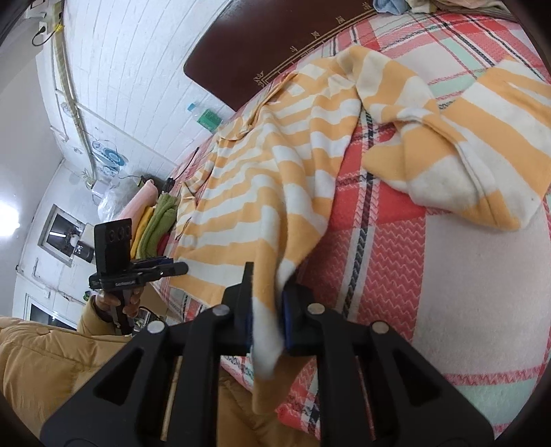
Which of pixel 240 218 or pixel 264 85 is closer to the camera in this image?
pixel 240 218

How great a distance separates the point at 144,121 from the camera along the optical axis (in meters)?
0.828

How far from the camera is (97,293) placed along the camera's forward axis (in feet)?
0.784

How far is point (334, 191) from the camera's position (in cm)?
15.7

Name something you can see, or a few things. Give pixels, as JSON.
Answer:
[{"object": "sweater", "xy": [269, 179]}]

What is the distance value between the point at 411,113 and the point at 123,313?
42.3cm

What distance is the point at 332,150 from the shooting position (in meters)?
0.176

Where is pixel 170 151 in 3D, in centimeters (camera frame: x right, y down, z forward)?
(-52.9, -35.2, 103.1)

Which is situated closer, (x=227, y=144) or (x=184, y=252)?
(x=184, y=252)

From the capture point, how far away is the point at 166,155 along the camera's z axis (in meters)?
1.075

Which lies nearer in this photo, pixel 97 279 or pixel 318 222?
pixel 318 222

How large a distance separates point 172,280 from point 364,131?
32.2 centimetres

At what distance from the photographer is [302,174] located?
0.500 feet

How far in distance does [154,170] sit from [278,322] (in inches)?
58.44

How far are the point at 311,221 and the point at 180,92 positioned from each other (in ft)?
2.541

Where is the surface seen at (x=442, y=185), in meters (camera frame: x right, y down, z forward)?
(0.076, -0.013, 0.069)

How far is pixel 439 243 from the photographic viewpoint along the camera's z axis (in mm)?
79

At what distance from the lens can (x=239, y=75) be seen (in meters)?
0.520
